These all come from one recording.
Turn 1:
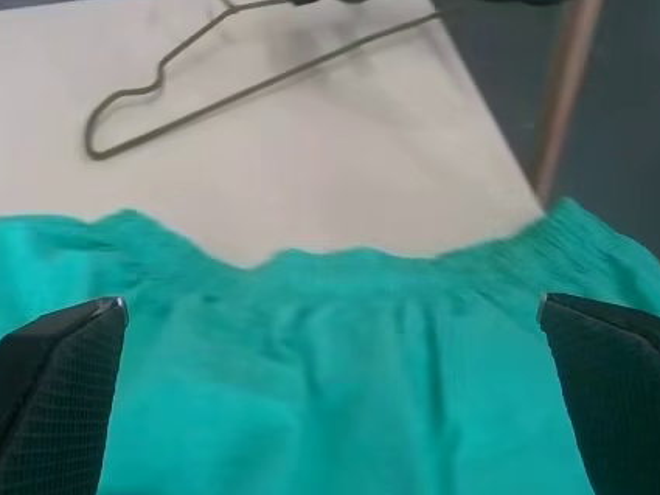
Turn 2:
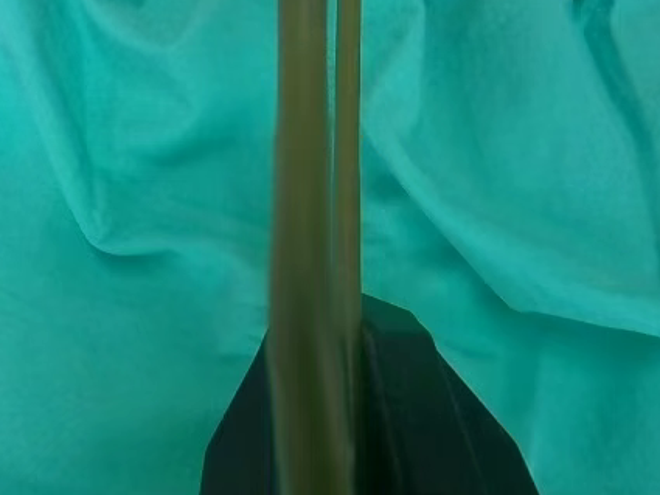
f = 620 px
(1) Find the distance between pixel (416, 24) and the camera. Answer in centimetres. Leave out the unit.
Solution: 15.1
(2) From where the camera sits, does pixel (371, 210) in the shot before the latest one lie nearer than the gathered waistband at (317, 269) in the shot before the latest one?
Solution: no
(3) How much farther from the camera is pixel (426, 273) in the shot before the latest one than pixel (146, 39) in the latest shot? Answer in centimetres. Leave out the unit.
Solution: 8.8
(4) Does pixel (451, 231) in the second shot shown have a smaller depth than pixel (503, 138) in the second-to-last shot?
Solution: yes
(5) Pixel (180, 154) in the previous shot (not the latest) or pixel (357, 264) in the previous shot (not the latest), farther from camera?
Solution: pixel (180, 154) in the previous shot (not the latest)
